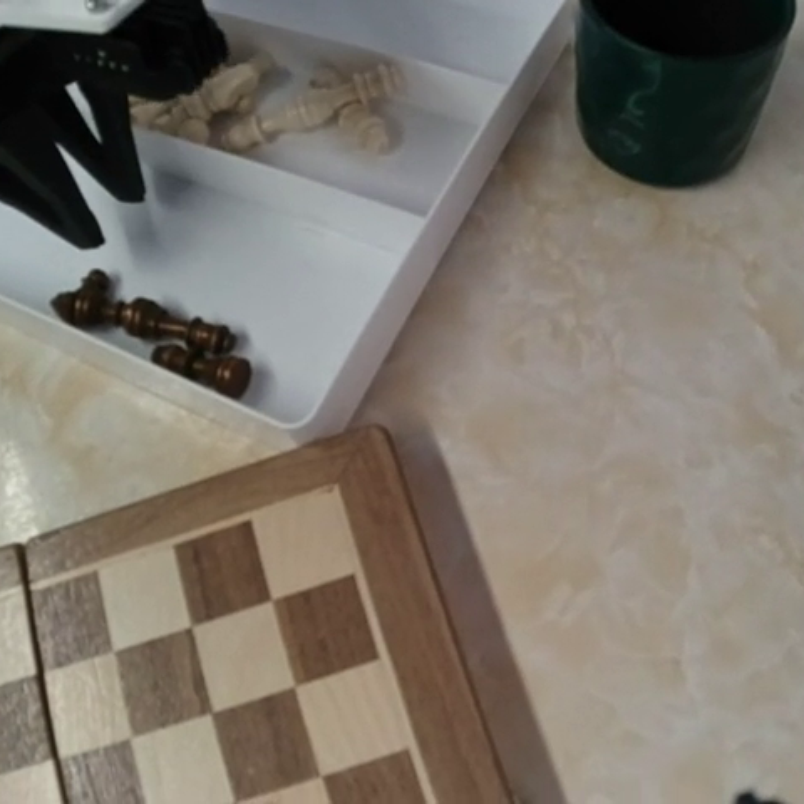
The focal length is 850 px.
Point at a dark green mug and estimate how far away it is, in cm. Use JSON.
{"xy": [677, 74], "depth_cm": 30.8}
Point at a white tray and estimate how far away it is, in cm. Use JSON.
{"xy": [309, 243], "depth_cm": 37.0}
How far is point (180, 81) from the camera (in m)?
0.248
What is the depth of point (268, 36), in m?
0.397
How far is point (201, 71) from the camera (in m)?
0.252
